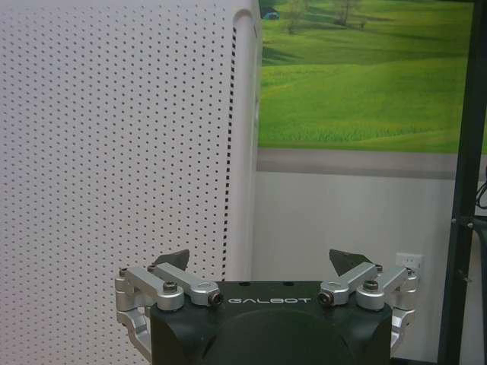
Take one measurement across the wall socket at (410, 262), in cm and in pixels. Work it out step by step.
Actual size ≈ 8.1 cm
Edge pixels: (396, 261), (421, 264)
Size in the image = √((421 − 396)² + (264 − 261)²) = 25 px
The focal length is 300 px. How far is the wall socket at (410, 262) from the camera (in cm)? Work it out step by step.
Distance = focal length × actual size / size in the image = 300 × 8.1 / 25 = 97.2 cm
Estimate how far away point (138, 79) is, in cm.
55.2
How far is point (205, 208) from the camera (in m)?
0.552
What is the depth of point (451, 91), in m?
0.942
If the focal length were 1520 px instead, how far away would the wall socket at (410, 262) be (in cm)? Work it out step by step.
Distance = focal length × actual size / size in the image = 1520 × 8.1 / 25 = 492.5 cm
